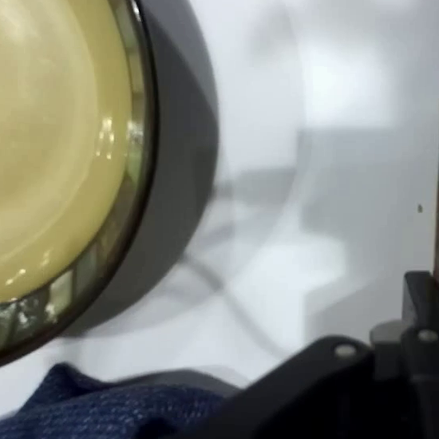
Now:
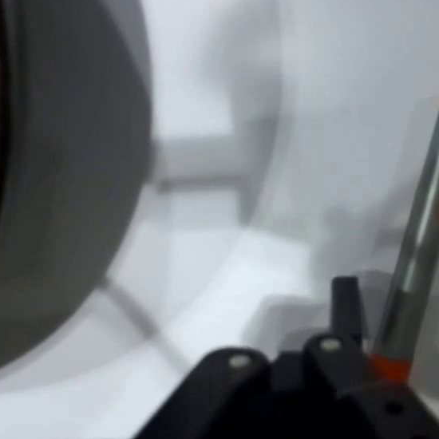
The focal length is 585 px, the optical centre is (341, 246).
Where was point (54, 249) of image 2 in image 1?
[153, 233]
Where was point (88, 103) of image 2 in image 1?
[177, 134]
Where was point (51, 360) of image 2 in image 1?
[149, 311]
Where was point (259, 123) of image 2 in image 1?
[289, 143]
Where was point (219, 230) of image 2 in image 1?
[263, 216]
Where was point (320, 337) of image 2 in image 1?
on the gripper
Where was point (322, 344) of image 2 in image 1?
on the gripper
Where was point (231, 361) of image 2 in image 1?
on the gripper
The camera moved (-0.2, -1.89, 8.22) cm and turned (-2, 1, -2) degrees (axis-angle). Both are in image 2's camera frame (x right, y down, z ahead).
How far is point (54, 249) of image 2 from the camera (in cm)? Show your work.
In image 1: (153, 233)
Lens distortion: small
Corrected for the turn = (153, 233) rotated by (2, -1, 2) degrees = (142, 206)
Parallax in x = 142 - 54 = 88 px
Pixels from centre = 142 - 341 = -199 px
Depth = (focal length * move right - pixels from centre * move ahead) / parallax = (585 * (-0.2) - (-199) * 8.22) / 88 = (-117 - (-1635.78)) / 88 = 1518.78 / 88 = 17.3 cm
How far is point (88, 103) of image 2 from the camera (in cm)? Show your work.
In image 1: (177, 134)
Lens distortion: small
Corrected for the turn = (177, 134) rotated by (2, -1, 2) degrees = (169, 106)
Parallax in x = 169 - 88 = 81 px
Pixels from centre = 169 - 341 = -172 px
Depth = (focal length * move right - pixels from centre * move ahead) / parallax = (585 * (-0.2) - (-172) * 8.22) / 81 = (-117 - (-1413.84)) / 81 = 1296.84 / 81 = 16.0 cm
